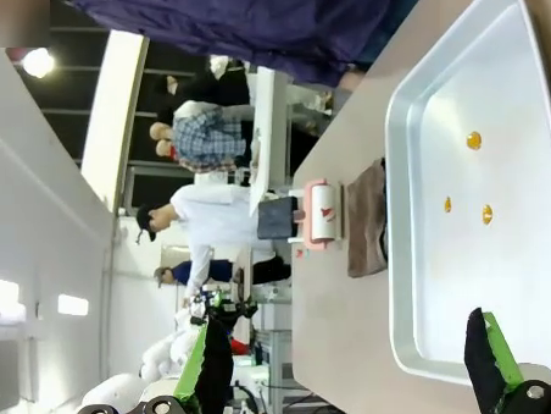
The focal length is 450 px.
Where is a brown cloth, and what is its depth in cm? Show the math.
Location: (368, 257)
Endpoints: (365, 170), (367, 275)
Size in the image = sqrt((367 - 365)**2 + (275 - 170)**2) = 105 px
Physical size ~ 16.4 cm
Distance from the camera = focal length * physical size / size in the image = 450 * 16.4 / 105 = 70.3 cm
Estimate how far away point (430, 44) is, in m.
0.539
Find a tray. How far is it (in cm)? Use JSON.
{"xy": [479, 82], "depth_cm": 43.0}
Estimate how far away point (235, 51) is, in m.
0.813
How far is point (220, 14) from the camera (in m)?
0.695
